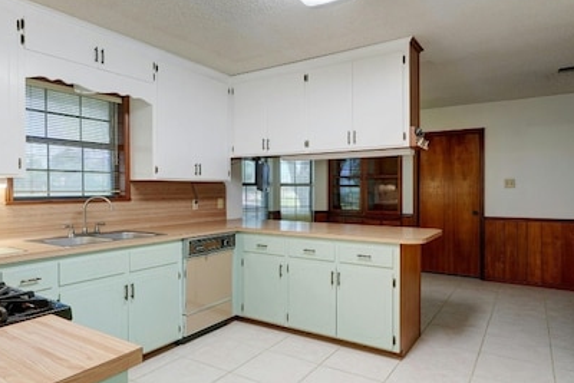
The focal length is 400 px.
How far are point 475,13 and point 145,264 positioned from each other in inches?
108

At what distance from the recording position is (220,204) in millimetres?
4246

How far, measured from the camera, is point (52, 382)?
2.35 ft

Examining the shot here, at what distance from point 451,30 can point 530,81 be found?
1.95 m

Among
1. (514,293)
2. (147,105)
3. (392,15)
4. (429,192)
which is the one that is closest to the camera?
(392,15)

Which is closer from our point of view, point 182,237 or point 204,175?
point 182,237

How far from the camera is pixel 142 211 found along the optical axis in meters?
3.38

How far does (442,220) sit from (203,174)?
11.4 ft

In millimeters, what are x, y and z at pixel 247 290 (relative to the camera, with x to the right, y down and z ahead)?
(-358, 870, 3465)

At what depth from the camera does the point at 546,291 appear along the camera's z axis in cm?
476

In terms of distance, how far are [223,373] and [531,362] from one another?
213 centimetres

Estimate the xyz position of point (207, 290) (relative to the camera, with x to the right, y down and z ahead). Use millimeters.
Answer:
(-655, 804, 3178)

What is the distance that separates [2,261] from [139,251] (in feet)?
2.86

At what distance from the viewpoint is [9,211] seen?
2529 mm

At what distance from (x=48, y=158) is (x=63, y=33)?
0.90 m

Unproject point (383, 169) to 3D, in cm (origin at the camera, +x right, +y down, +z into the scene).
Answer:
(135, -30, 578)

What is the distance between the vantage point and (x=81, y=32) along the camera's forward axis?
264 centimetres

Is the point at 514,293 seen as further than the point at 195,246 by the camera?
Yes

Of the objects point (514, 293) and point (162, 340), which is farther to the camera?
point (514, 293)

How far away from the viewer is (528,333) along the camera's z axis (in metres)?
3.43

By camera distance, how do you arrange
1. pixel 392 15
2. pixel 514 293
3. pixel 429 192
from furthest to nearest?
pixel 429 192
pixel 514 293
pixel 392 15

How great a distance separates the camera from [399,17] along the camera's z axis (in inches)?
107

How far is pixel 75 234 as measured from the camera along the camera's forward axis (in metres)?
2.81
